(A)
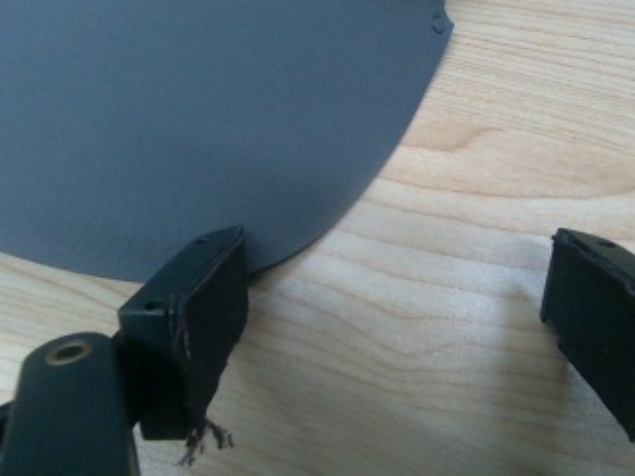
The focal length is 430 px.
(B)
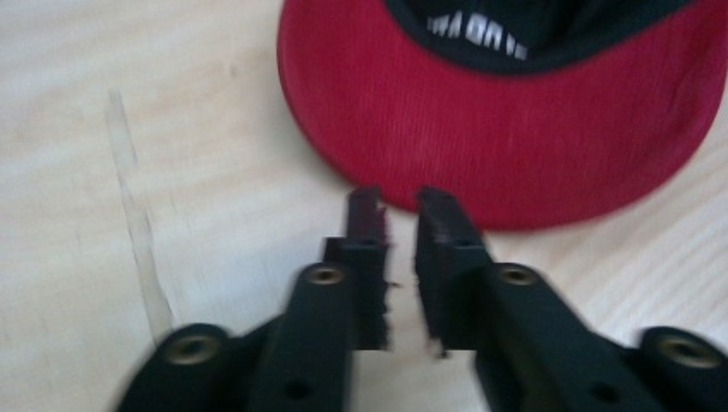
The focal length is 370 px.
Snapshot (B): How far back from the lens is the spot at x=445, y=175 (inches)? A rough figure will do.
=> 6 in.
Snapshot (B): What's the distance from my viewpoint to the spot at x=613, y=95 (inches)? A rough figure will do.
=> 7 in.
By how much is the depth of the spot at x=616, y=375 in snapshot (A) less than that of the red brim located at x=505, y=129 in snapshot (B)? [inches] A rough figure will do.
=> 4 in.
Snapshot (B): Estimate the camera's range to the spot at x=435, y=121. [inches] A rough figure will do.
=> 7 in.
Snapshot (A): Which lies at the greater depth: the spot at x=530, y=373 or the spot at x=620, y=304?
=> The spot at x=530, y=373.
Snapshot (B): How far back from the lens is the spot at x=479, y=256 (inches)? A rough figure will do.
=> 3 in.
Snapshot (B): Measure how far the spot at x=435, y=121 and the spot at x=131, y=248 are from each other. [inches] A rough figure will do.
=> 6 in.
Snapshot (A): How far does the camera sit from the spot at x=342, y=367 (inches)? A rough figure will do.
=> 4 in.
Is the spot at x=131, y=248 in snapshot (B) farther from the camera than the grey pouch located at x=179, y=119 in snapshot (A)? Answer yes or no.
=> Yes.
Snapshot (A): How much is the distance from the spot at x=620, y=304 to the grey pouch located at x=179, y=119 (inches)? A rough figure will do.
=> 4 in.
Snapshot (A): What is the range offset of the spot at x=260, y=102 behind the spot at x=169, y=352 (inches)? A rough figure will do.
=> 2 in.
